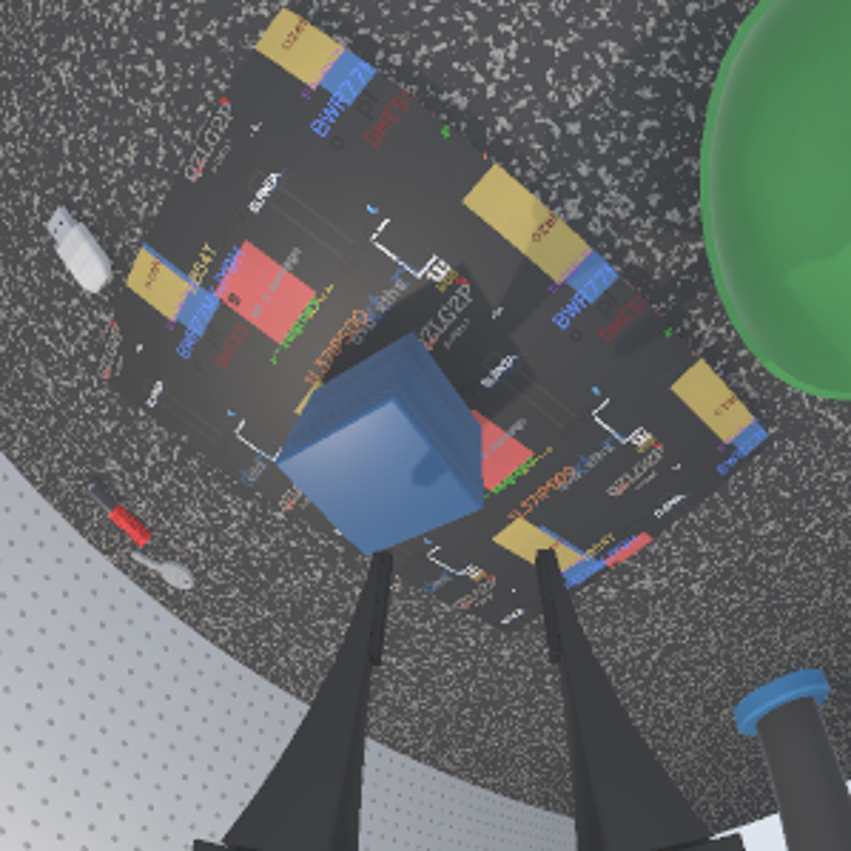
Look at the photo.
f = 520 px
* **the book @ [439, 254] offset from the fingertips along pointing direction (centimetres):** 6.7
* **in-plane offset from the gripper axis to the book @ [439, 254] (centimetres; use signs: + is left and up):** (+0.7, +6.5)
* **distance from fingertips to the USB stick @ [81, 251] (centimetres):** 18.9
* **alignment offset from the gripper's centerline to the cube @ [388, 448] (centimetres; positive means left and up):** (+2.1, +2.1)
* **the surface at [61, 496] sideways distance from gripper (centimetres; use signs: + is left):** +24.8
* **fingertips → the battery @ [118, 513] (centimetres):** 21.8
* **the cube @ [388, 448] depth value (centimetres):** 14.5
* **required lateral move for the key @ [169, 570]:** left
